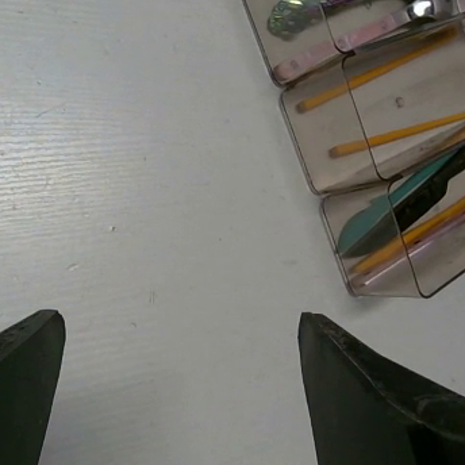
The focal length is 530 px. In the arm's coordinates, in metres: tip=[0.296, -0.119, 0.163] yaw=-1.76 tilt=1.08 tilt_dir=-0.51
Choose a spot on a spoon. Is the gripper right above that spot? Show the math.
Spoon: at (294, 15)
Spot straight below the gripper: (47, 321)
Offset right in the image ≈ 0.128 m
Offset up in the image ≈ 0.183 m
Image right, in the arm's axes = (cos(yaw), sin(yaw)) = (cos(-1.76), sin(-1.76)) = (-0.188, -0.982)
Image up, in the arm's axes = (-sin(yaw), cos(yaw)) = (0.982, -0.188)
Move = offset right · image right + offset up · image up = 0.128 · (-0.188, -0.982) + 0.183 · (0.982, -0.188) = (0.156, -0.160) m
New position = tip + move = (0.296, -0.119) + (0.156, -0.160) = (0.452, -0.279) m
Length of the move = √(0.156² + (-0.160)²) = 0.223 m
Lined up (within 0.02 m)? 0.223 ≥ 0.02, so no
